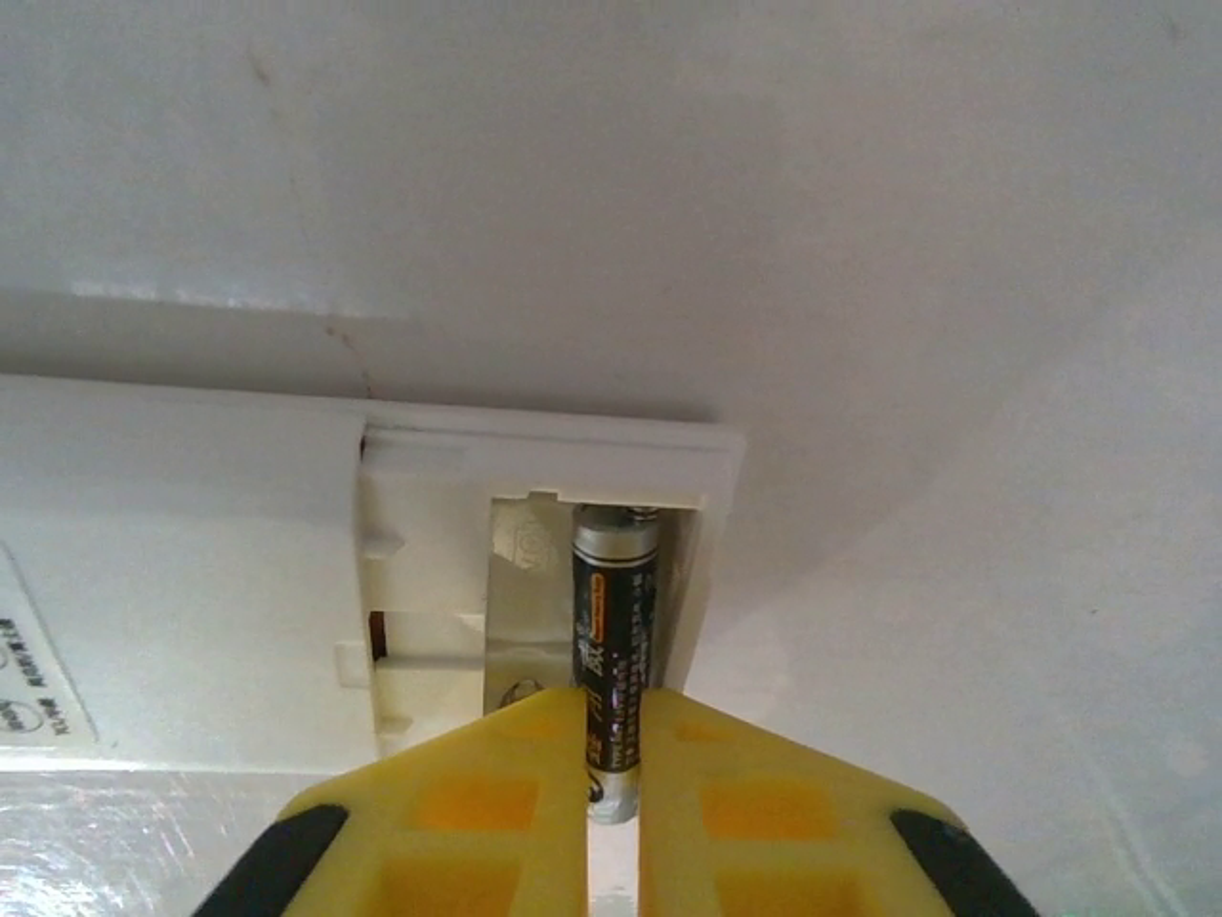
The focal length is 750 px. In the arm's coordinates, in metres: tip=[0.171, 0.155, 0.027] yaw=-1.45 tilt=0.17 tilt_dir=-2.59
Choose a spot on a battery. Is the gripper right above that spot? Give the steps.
Battery: pixel (613, 535)
Spot straight below the gripper: (610, 633)
Error right in the picture ≈ -0.001 m
Error up in the picture ≈ 0.028 m
Picture right, in the arm's axes = (cos(yaw), sin(yaw)) = (cos(-1.45), sin(-1.45)) = (0.121, -0.993)
Picture up, in the arm's axes = (-sin(yaw), cos(yaw)) = (0.993, 0.121)
Move = error right · picture right + error up · picture up = -0.001 · (0.121, -0.993) + 0.028 · (0.993, 0.121) = (0.028, 0.004) m
New position = tip + move = (0.171, 0.155) + (0.028, 0.004) = (0.199, 0.159) m
Length of the move = √(0.028² + 0.004²) = 0.028 m
Lined up (within 0.02 m)? 0.028 ≥ 0.02, so no
